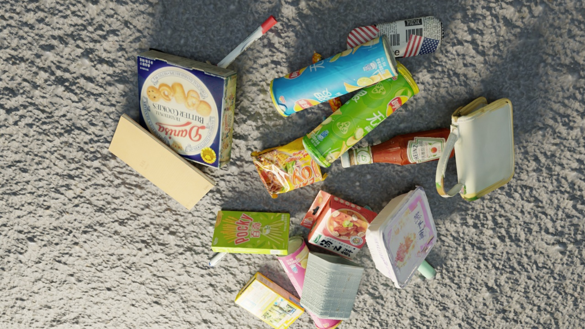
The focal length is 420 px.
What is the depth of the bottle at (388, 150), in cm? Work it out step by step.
Opposite edges: (340, 160), (445, 143)
True span across the view ≈ 19.9 cm
Apparent span = √((445 − 340)² + (160 − 143)²) = 106 px
Distance from the camera = focal length × true span ÷ apparent span = 420 × 19.9 ÷ 106 = 78.8 cm
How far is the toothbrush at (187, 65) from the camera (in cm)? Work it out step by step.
Opposite edges: (143, 52), (232, 75)
True span across the view ≈ 16.8 cm
Apparent span = √((232 − 143)² + (75 − 52)²) = 92 px
Distance from the camera = focal length × true span ÷ apparent span = 420 × 16.8 ÷ 92 = 76.7 cm
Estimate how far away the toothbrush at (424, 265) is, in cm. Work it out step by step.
Opposite edges: (365, 207), (435, 278)
True span across the view ≈ 20.9 cm
Apparent span = √((435 − 365)² + (278 − 207)²) = 100 px
Distance from the camera = focal length × true span ÷ apparent span = 420 × 20.9 ÷ 100 = 87.8 cm
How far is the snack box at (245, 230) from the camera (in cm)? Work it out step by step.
Opposite edges: (213, 232), (289, 235)
True span across the view ≈ 15.7 cm
Apparent span = √((289 − 213)² + (235 − 232)²) = 76 px
Distance from the camera = focal length × true span ÷ apparent span = 420 × 15.7 ÷ 76 = 86.8 cm
